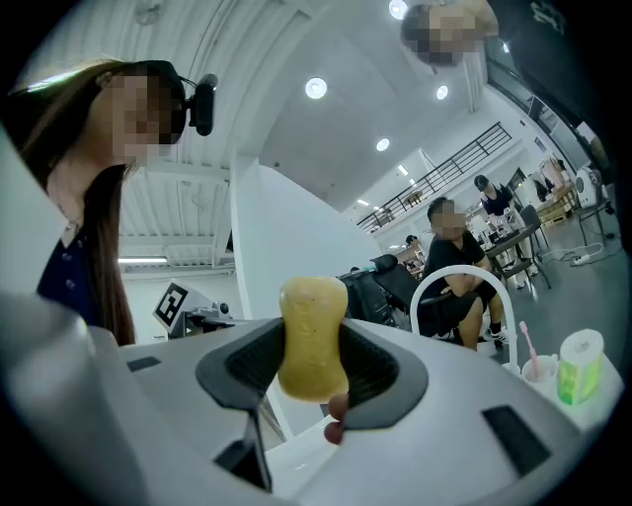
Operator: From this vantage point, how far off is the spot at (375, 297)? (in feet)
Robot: 5.9 ft
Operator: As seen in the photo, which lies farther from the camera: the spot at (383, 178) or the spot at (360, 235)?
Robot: the spot at (383, 178)
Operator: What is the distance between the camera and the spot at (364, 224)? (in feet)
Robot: 22.4 ft
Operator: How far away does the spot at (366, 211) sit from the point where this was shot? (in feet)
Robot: 22.2 ft
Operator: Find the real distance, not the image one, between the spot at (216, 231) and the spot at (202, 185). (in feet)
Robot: 2.9 ft
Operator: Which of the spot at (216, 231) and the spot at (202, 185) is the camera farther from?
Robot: the spot at (216, 231)
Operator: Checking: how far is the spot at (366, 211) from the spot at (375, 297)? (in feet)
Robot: 19.0 ft
